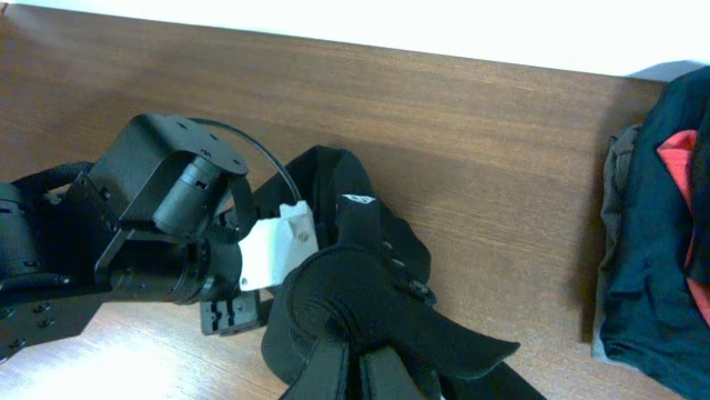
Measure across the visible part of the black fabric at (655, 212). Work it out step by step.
Physical size ≈ 26.9 cm
Edge pixels: (655, 106), (655, 378)
Apparent size = 378 - 106 = 272 px
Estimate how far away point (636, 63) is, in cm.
41.7
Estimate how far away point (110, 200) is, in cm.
19.2
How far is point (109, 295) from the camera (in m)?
0.198
